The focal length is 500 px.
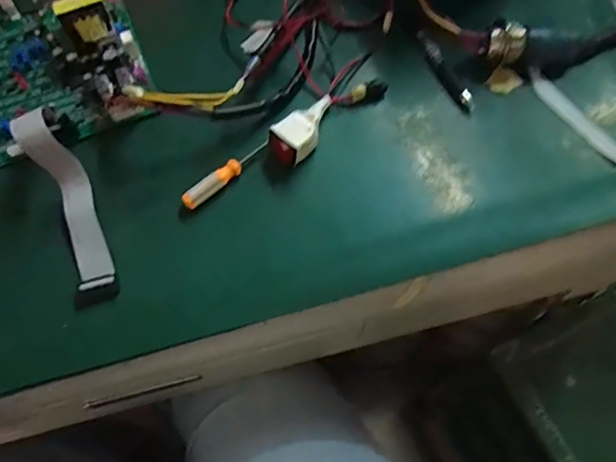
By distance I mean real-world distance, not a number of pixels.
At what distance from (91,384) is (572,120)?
0.464m

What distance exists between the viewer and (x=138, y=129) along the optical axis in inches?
17.85

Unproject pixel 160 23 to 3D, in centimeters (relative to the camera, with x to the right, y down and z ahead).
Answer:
(-18.2, -25.7, 62.5)

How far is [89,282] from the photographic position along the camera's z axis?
391 millimetres

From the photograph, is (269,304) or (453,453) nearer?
(269,304)

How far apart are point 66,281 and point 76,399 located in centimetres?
10.4

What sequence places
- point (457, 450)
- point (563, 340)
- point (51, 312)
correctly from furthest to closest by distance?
point (457, 450) > point (563, 340) > point (51, 312)

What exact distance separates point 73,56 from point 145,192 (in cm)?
16.4

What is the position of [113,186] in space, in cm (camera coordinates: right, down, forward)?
(-16.4, -3.7, 42.4)

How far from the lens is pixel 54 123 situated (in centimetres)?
43.7

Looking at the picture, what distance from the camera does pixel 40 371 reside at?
37.4 cm

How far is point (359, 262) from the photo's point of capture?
1.358 ft

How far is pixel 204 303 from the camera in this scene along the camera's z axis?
0.393 m

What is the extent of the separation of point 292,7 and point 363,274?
269mm

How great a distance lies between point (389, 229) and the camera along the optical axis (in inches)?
16.74

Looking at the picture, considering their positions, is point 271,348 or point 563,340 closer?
point 271,348

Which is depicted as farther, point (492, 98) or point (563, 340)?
point (563, 340)

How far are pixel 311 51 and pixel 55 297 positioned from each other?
1.024 feet

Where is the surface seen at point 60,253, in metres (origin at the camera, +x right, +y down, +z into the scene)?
(-0.200, 0.019, 0.406)

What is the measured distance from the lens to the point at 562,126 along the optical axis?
0.447 m

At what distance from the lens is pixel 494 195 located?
42.9cm

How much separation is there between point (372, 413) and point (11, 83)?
849 mm

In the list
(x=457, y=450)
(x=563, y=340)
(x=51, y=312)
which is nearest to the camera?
(x=51, y=312)
